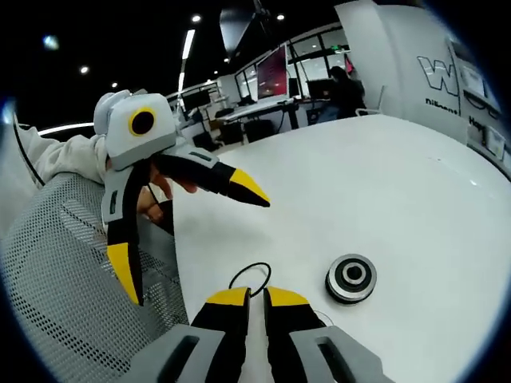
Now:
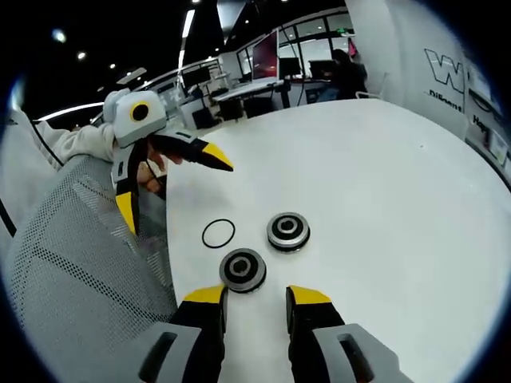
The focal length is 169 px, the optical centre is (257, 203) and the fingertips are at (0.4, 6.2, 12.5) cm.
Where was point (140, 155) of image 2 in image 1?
[140, 179]
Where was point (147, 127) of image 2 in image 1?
[151, 144]
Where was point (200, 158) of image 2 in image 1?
[224, 189]
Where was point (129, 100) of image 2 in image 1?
[129, 106]
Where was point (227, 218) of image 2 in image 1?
[259, 258]
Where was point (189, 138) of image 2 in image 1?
[209, 161]
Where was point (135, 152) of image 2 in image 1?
[133, 176]
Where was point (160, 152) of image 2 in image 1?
[166, 176]
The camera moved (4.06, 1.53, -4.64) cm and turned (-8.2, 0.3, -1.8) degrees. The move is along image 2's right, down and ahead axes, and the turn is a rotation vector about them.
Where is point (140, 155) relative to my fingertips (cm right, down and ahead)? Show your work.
In image 1: (140, 179)
Lens distortion: too large to triangulate
Estimated depth ≈ 19.1 cm
Right of the camera ≈ -16.7 cm
Down from the camera ≈ -6.9 cm
From the fingertips = (right, down, depth) - fingertips = (-16.7, -6.9, 19.1) - (0.4, 6.2, 12.5) = (-17.1, -13.1, 6.6) cm
Between the fingers? no
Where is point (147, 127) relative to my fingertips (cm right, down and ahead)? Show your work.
In image 1: (151, 144)
Lens distortion: too large to triangulate
Estimated depth ≈ 17.3 cm
Right of the camera ≈ -14.7 cm
Down from the camera ≈ -10.1 cm
From the fingertips = (right, down, depth) - fingertips = (-14.7, -10.1, 17.3) - (0.4, 6.2, 12.5) = (-15.1, -16.3, 4.8) cm
Between the fingers? no
